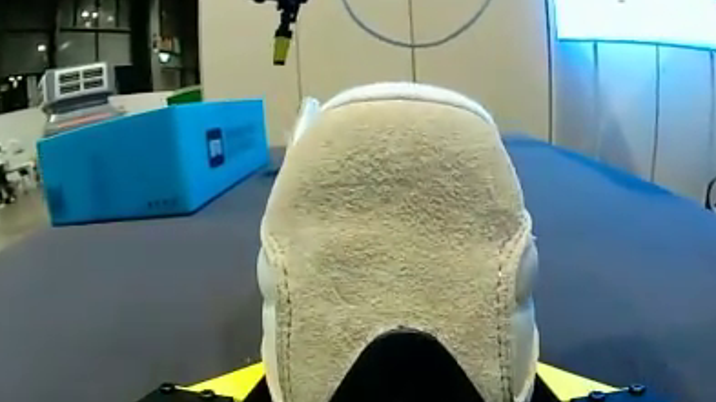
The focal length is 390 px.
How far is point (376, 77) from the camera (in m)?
2.293
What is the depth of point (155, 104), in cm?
393.0
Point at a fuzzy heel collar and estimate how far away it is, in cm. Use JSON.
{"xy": [394, 231], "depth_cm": 9.1}
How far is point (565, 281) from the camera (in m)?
0.245
